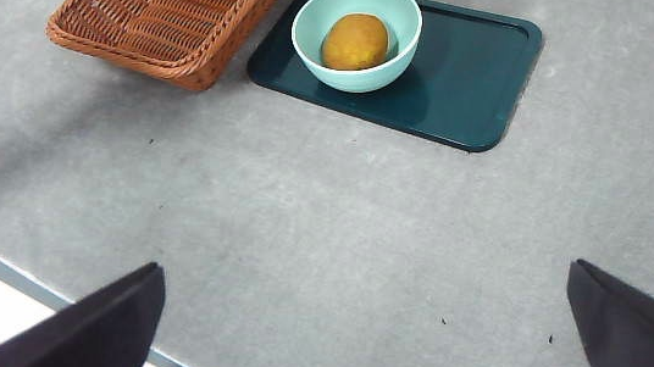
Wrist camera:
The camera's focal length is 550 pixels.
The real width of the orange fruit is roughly 61 mm.
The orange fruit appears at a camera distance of 502 mm.
